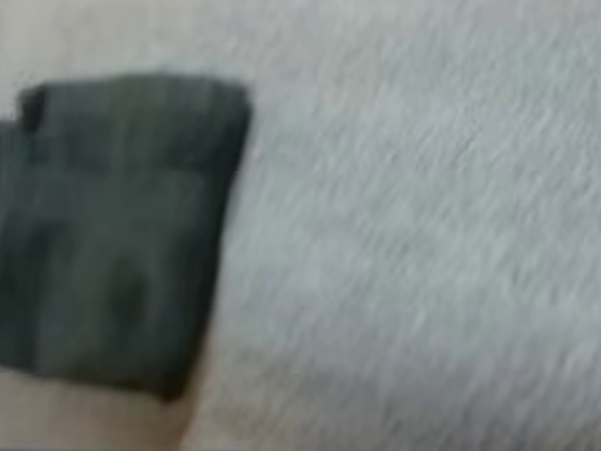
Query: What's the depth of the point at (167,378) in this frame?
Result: 62.1 cm
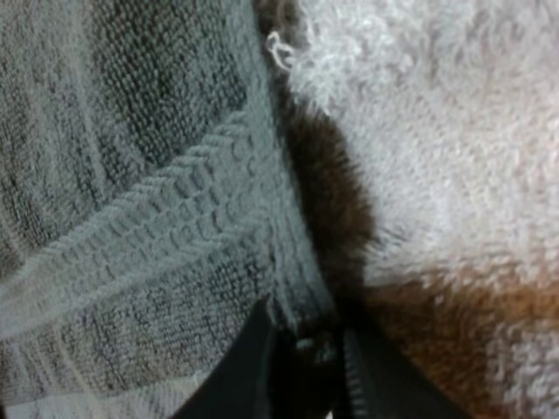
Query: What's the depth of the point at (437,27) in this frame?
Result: 9.4 cm
